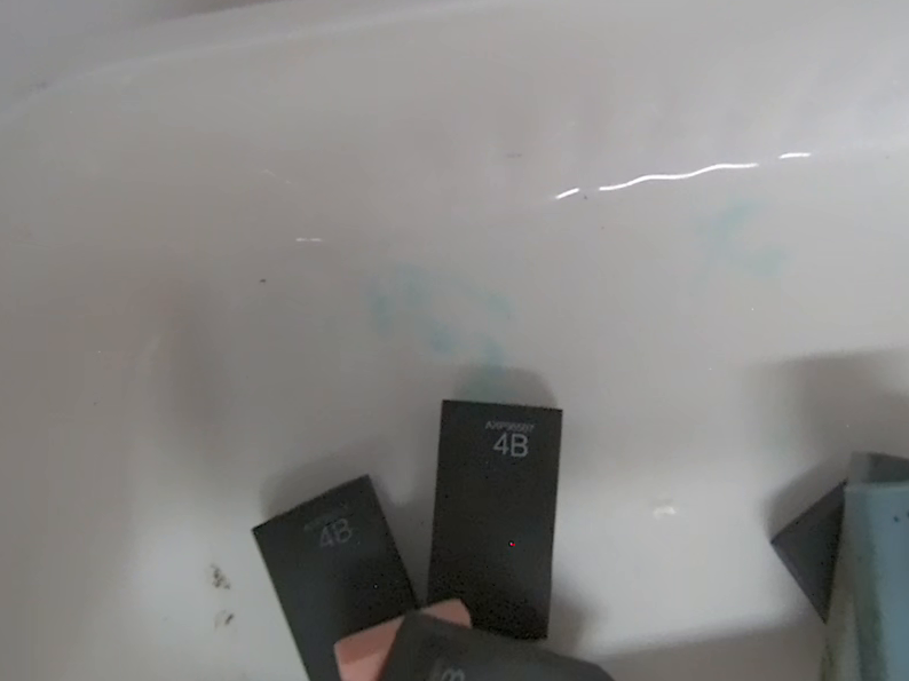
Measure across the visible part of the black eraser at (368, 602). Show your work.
Physical span: about 2.6 cm
Edges: (290, 631), (412, 586)
Apparent span = sqrt((412 - 290)^2 + (631 - 586)^2) = 130 px
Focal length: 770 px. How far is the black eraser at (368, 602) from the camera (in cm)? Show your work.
Distance = focal length * physical span / apparent span = 770 * 2.6 / 130 = 15.4 cm
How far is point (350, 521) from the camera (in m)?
0.157
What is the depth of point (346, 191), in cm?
15.4
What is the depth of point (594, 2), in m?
0.115
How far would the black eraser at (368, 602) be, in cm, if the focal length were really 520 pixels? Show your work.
Distance = focal length * physical span / apparent span = 520 * 2.6 / 130 = 10.4 cm
